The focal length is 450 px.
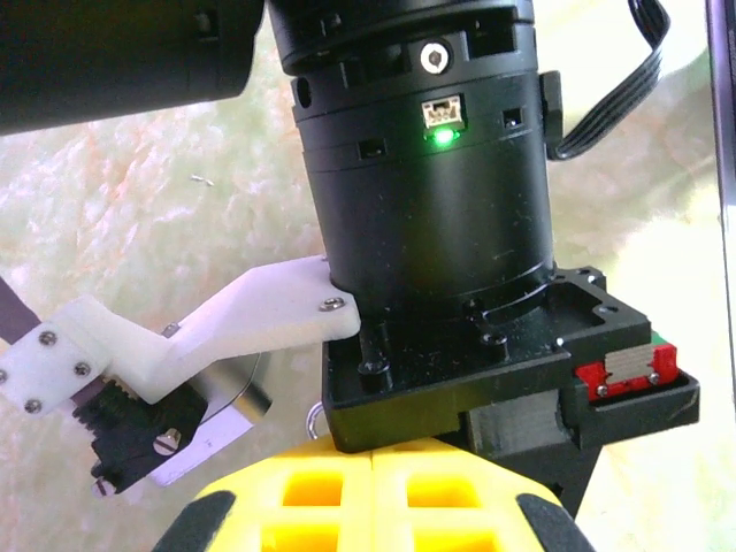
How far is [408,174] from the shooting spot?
85mm

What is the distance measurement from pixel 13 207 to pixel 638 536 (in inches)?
23.80

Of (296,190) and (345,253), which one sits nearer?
(345,253)

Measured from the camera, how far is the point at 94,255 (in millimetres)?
418

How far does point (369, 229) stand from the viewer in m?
0.091

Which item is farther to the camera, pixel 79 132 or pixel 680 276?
pixel 79 132

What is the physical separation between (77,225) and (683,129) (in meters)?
0.518

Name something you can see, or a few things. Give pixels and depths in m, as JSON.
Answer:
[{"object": "black motor housing", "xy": [426, 196], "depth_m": 0.085}]

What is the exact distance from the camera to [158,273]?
393 millimetres

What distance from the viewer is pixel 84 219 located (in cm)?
43.4

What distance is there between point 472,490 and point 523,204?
5.4 cm

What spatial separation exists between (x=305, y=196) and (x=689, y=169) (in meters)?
0.280

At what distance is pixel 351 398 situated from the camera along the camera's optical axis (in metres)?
0.077

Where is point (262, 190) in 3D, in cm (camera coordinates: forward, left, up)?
(38.9, 9.1, 7.3)

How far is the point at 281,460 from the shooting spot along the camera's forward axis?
73mm

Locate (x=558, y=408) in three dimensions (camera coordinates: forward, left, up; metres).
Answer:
(0.080, -0.034, -0.024)

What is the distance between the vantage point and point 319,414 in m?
0.320

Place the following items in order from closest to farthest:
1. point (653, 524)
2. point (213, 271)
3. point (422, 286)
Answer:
point (422, 286) → point (653, 524) → point (213, 271)
